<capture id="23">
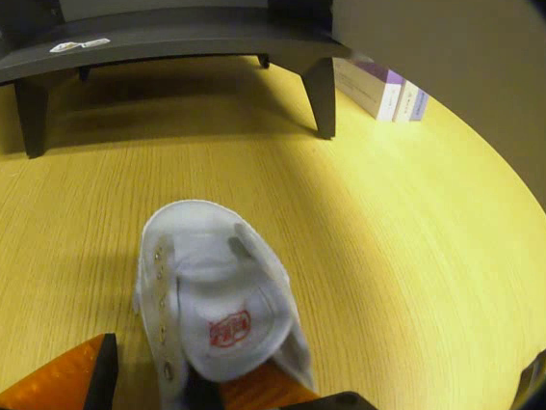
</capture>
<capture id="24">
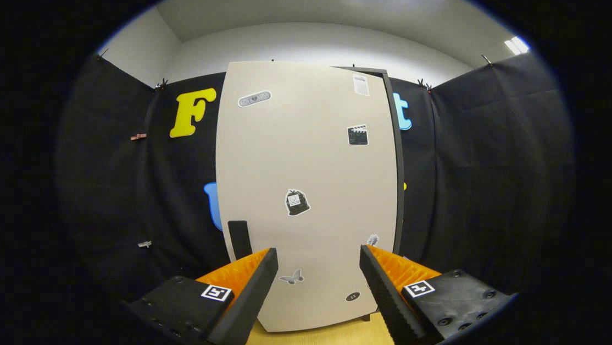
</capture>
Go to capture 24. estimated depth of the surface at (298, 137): 30.1 cm.
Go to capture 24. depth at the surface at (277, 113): 29.1 cm.
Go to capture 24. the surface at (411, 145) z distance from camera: 94.1 cm.
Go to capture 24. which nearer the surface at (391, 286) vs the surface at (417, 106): The surface at (391, 286).
